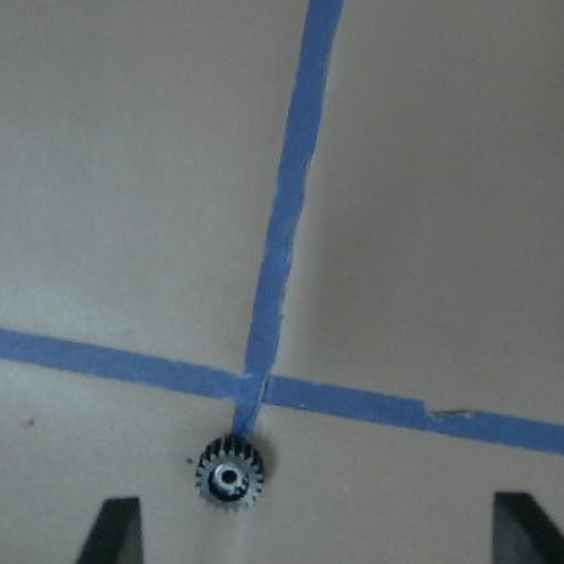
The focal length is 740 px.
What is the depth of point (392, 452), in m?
0.240
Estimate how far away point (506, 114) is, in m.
0.223
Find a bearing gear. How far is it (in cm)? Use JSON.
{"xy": [230, 468], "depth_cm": 23.5}
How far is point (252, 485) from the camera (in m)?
0.239
